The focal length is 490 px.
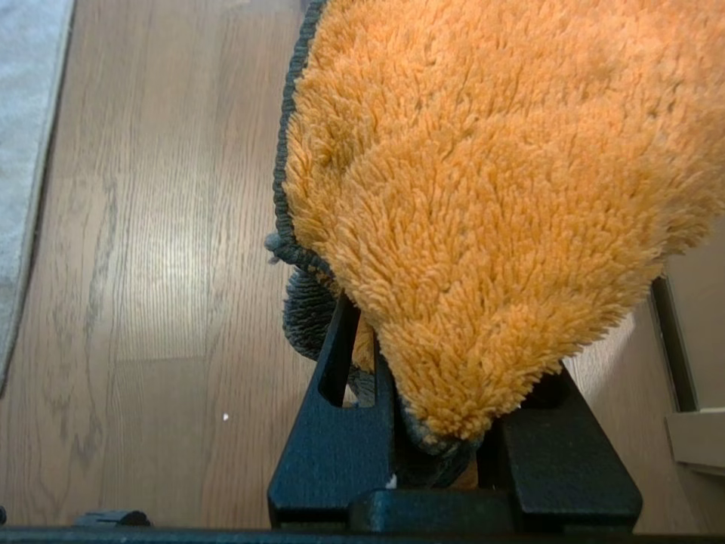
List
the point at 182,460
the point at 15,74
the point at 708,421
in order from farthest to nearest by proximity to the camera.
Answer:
the point at 15,74 > the point at 182,460 > the point at 708,421

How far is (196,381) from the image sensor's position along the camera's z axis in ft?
2.246

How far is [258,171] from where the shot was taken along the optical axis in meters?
0.779

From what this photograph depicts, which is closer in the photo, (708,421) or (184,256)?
(708,421)

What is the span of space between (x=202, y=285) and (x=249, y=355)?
0.130m

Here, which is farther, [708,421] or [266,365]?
[266,365]

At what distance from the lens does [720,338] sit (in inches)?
20.38

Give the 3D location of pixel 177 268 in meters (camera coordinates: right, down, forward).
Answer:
(-0.277, -0.006, 0.736)

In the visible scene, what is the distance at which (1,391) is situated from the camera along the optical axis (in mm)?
689

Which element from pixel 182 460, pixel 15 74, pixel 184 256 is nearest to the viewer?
pixel 182 460

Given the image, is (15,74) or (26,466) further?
(15,74)

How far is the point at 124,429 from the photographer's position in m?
0.670

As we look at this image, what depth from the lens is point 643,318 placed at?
2.184 ft

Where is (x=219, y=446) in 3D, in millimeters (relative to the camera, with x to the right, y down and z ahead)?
(-193, 233, 656)

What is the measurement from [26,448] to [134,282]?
0.260m

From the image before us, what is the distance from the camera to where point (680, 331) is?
595mm

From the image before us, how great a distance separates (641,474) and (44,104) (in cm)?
107.6

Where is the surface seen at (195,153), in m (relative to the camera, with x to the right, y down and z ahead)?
(-0.272, -0.194, 0.795)

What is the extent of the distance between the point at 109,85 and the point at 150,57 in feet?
0.282

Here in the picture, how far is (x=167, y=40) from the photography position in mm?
868

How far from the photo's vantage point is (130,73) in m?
0.848

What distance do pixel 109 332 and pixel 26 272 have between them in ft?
0.544

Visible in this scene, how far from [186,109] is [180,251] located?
0.253 m
